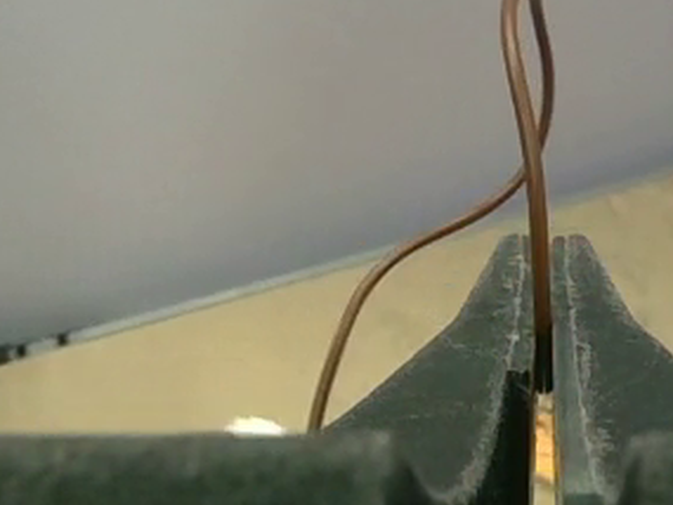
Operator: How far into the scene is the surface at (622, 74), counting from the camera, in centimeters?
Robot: Roughly 86.7 cm.
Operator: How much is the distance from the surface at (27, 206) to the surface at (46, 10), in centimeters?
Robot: Somewhere around 15.8 cm.
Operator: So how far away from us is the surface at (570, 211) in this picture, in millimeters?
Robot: I'd say 865 mm.
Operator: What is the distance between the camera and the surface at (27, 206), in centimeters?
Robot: Looks like 81.2 cm.
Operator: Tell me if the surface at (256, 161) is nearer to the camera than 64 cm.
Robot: No
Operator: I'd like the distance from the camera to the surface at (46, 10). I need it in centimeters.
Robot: 72.1 cm.
